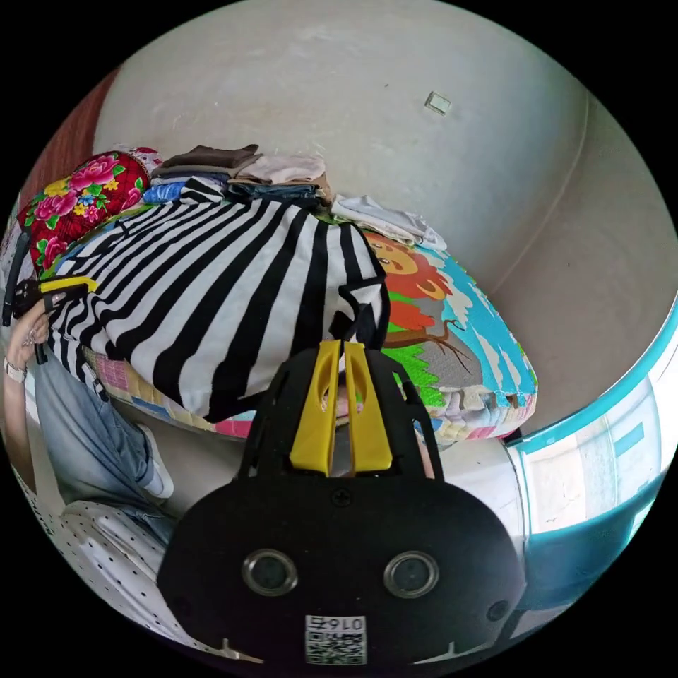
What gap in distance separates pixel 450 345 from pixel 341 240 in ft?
1.220

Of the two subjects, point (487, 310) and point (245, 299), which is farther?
point (487, 310)

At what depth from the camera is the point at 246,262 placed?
355 millimetres

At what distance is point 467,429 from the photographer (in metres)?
0.326

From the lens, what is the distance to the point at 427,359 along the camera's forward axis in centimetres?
32.4

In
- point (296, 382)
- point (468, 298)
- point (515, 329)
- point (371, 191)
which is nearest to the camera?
point (296, 382)

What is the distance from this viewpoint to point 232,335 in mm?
243

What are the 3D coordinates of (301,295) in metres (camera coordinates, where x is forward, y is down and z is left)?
(0.324, -0.085, 0.068)

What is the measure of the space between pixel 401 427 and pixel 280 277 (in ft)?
1.136

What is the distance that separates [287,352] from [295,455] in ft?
0.654

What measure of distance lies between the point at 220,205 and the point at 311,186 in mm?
365

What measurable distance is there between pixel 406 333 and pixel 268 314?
0.238 meters

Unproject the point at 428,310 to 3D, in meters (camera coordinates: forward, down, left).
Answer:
(0.426, -0.082, -0.198)

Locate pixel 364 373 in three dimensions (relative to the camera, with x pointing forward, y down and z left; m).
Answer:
(0.093, 0.013, -0.011)

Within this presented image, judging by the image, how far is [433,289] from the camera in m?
0.511

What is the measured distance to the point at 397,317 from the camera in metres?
0.375

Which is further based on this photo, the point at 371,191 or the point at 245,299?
the point at 371,191

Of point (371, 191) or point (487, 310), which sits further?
point (371, 191)

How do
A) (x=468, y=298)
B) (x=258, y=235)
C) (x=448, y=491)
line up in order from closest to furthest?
(x=448, y=491) < (x=258, y=235) < (x=468, y=298)

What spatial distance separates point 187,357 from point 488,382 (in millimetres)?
509

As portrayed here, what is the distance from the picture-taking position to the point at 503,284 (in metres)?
1.506

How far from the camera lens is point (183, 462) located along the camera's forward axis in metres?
0.623

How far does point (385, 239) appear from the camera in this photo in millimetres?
712
